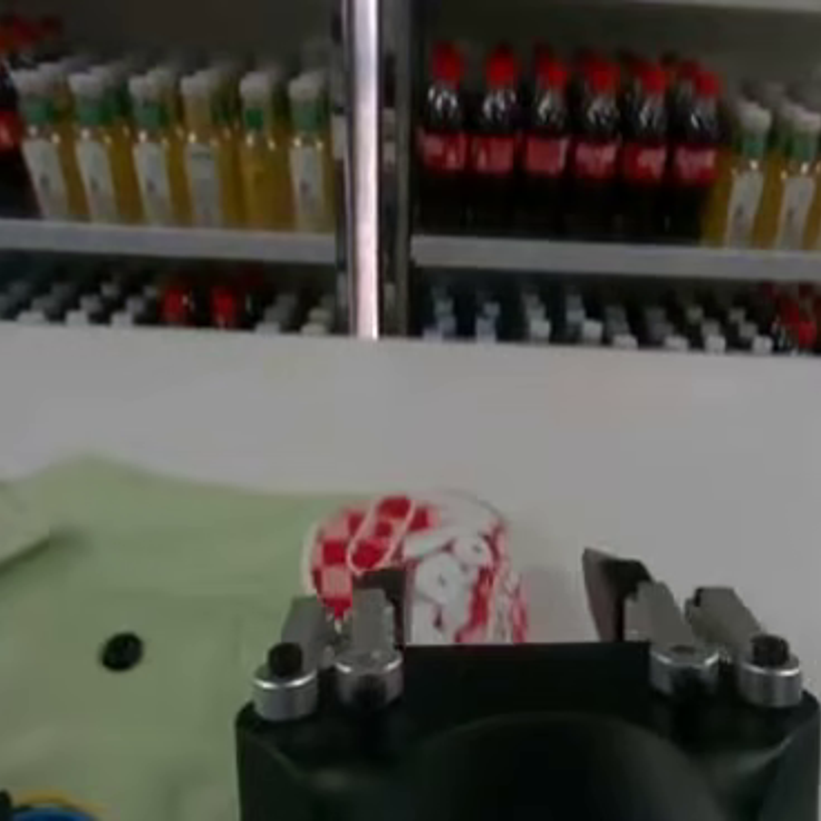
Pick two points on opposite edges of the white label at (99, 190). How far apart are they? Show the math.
Physical span ≈ 10.8 cm
Endpoints: (89, 141), (106, 222)
Apparent span = √((106 - 89)² + (222 - 141)²) = 83 px
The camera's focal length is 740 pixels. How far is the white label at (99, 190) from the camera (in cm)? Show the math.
Distance from the camera = focal length · physical span / apparent span = 740 · 10.8 / 83 = 96.3 cm
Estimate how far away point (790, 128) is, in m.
1.02
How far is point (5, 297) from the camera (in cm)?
118.2
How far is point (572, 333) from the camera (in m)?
1.16
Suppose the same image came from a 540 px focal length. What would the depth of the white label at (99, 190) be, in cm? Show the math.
Distance from the camera = focal length · physical span / apparent span = 540 · 10.8 / 83 = 70.3 cm
